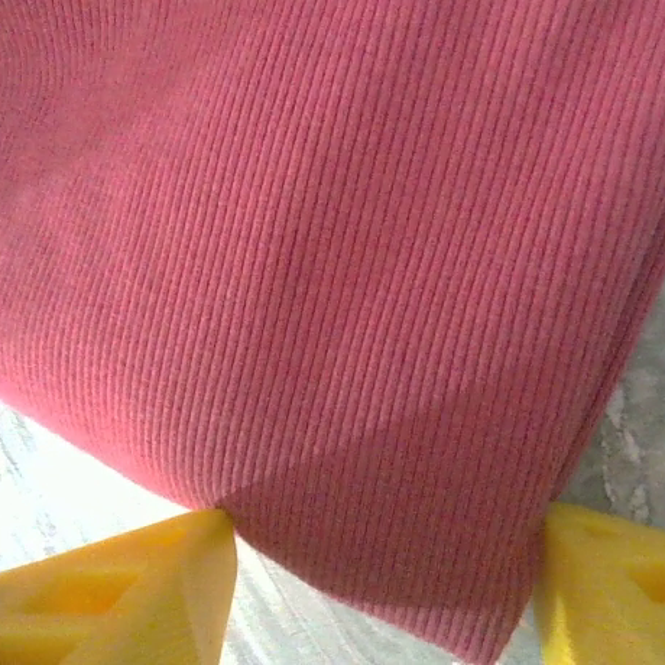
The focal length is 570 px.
- If the hand keeps moving straight where it points, how far until the fingertips are level with the ribbed cloth near (315, 245)?
- 1 cm
- How far apart sideways are the gripper tips and the ribbed cloth near (315, 245), and in what direction?
- Left by 1 cm
- Is the ribbed cloth near (315, 245) higher or lower than the gripper's aim point in the wrist camera, and by what distance?
- Up by 5 cm
